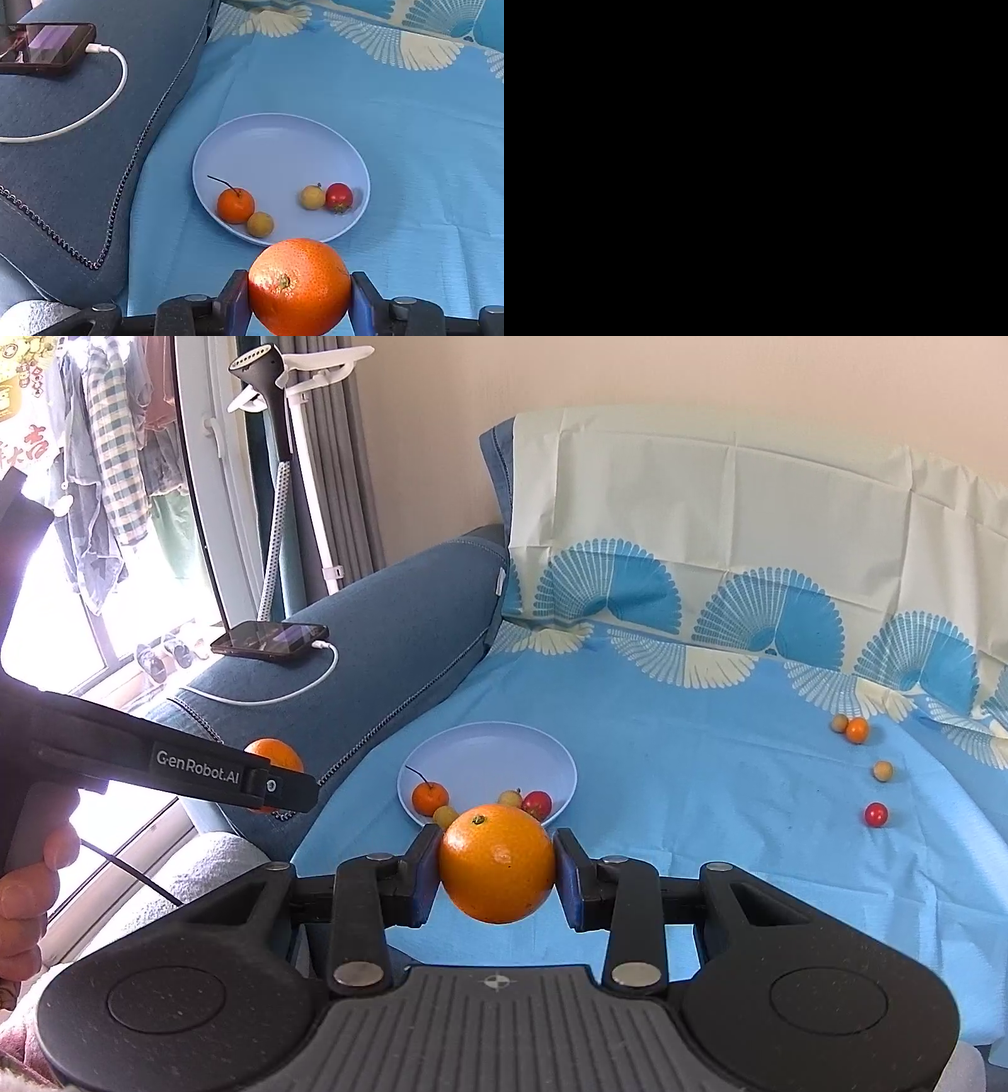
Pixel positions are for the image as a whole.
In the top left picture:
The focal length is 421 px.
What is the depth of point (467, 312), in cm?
40.1
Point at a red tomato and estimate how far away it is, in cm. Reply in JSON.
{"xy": [340, 196], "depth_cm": 45.7}
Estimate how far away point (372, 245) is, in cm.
45.1
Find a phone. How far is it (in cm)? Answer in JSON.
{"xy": [21, 56], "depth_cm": 31.1}
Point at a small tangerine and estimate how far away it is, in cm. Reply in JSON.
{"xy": [234, 204], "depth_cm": 42.0}
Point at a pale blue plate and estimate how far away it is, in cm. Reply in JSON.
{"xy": [280, 146], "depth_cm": 51.4}
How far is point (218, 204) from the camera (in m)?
0.423
